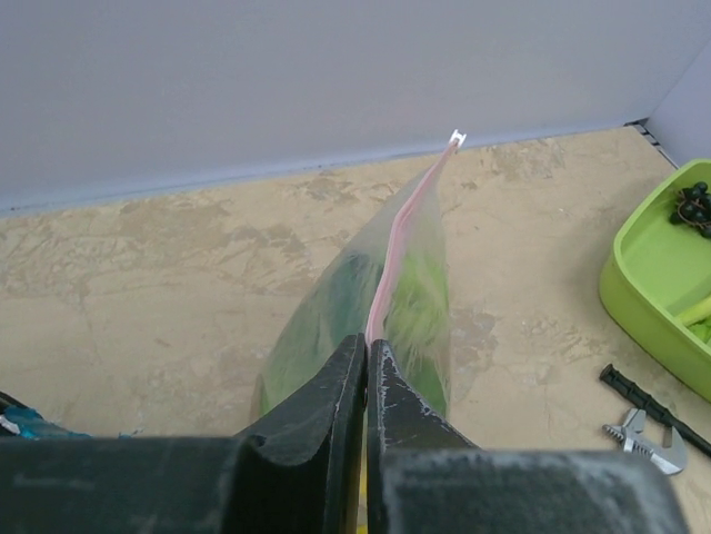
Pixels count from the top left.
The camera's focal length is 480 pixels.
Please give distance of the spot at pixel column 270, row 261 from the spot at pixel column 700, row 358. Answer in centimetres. 46.4 centimetres
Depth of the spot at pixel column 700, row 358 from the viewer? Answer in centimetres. 46.4 centimetres
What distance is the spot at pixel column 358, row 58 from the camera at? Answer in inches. 21.4 inches
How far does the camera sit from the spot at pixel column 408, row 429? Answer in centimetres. 7.9 centimetres
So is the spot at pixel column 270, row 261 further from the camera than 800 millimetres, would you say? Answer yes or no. no
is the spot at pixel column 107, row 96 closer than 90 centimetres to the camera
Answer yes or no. yes
